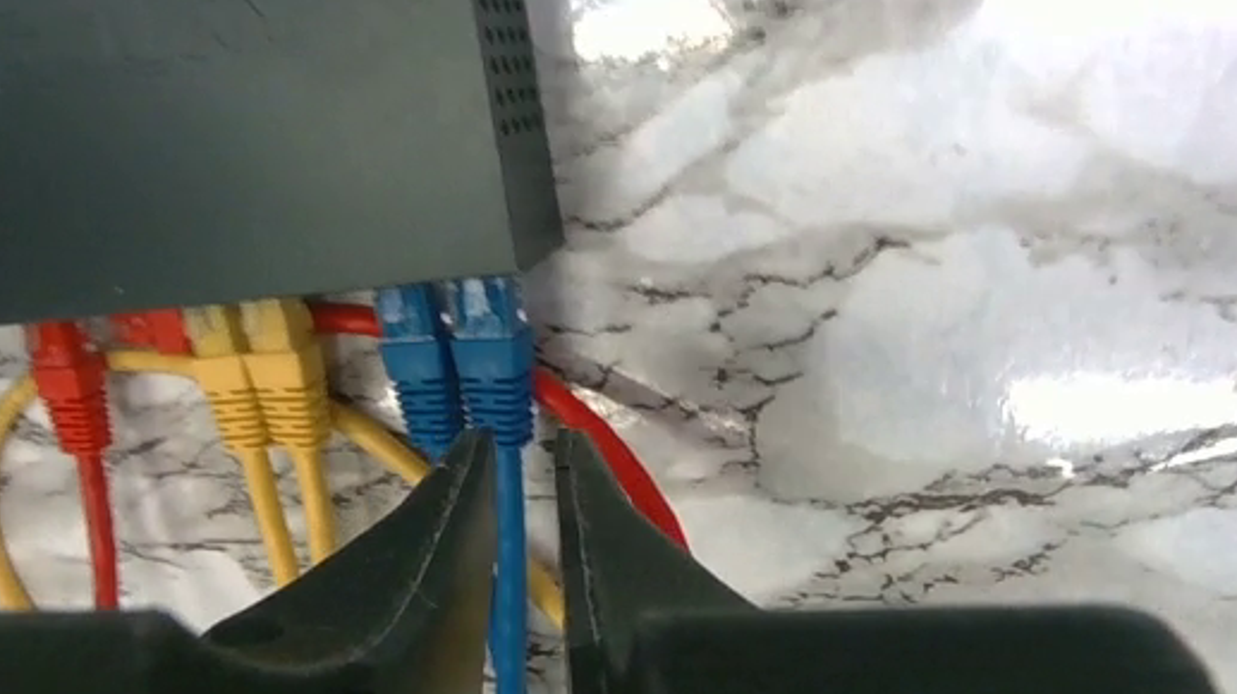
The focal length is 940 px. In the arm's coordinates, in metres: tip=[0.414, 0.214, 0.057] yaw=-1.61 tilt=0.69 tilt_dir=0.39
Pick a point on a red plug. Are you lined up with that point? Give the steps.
Red plug: at (68, 364)
Going straight down, the gripper lands at: (594, 380)
Error right in the image ≈ -0.115 m
Error up in the image ≈ -0.002 m
Image right, in the arm's axes = (cos(yaw), sin(yaw)) = (cos(-1.61), sin(-1.61)) = (-0.039, -0.999)
Image up, in the arm's axes = (-sin(yaw), cos(yaw)) = (0.999, -0.039)
Move = error right × image right + error up × image up = -0.115 × (-0.039, -0.999) + (-0.002) × (0.999, -0.039) = (0.002, 0.115) m
Goal = tip + move = (0.414, 0.214) + (0.002, 0.115) = (0.416, 0.329) m
Length of the move = √(0.002² + 0.115²) = 0.115 m
Lined up (within 0.02 m)? 0.115 ≥ 0.02, so no
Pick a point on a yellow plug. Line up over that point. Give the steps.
Yellow plug: at (285, 364)
Going straight down, the gripper lands at: (594, 380)
Error right in the image ≈ -0.058 m
Error up in the image ≈ 0.003 m
Image right, in the arm's axes = (cos(yaw), sin(yaw)) = (cos(-1.61), sin(-1.61)) = (-0.039, -0.999)
Image up, in the arm's axes = (-sin(yaw), cos(yaw)) = (0.999, -0.039)
Move = error right × image right + error up × image up = -0.058 × (-0.039, -0.999) + 0.003 × (0.999, -0.039) = (0.005, 0.058) m
Goal = tip + move = (0.414, 0.214) + (0.005, 0.058) = (0.419, 0.272) m
Length of the move = √(0.005² + 0.058²) = 0.058 m
Lined up already (within 0.02 m)? 0.058 ≥ 0.02, so no
